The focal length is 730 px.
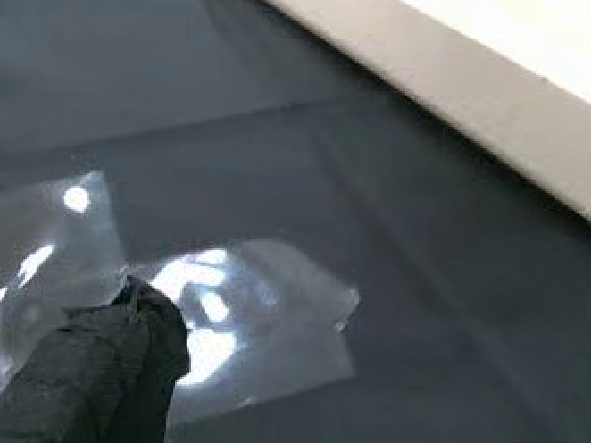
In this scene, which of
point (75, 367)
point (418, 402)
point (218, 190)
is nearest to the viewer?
point (75, 367)

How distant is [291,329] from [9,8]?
245 millimetres

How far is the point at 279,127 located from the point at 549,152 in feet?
0.34

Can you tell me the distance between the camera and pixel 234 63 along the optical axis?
0.32m

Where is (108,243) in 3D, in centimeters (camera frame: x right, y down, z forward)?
(-5.8, 0.7, 23.2)

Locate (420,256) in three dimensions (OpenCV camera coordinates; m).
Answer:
(0.039, 0.011, 0.224)

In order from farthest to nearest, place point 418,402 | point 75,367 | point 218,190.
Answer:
point 218,190 > point 418,402 > point 75,367

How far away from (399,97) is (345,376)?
0.478ft

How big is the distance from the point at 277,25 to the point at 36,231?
165 millimetres

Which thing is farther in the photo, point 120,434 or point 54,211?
point 54,211

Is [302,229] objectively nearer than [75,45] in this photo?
Yes

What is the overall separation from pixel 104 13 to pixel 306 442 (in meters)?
0.26

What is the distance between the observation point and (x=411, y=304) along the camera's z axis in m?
0.21

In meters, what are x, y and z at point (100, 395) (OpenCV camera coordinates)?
(-0.020, 0.018, 0.075)

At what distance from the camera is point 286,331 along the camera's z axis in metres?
0.20

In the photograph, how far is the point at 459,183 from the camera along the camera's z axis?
252 millimetres

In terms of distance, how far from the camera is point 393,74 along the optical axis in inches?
11.42

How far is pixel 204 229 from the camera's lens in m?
0.24

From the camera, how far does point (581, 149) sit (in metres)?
0.21

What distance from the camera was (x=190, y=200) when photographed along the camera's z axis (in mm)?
248

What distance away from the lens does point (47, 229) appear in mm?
237

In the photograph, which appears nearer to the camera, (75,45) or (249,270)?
(249,270)

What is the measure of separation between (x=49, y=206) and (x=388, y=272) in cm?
11.4
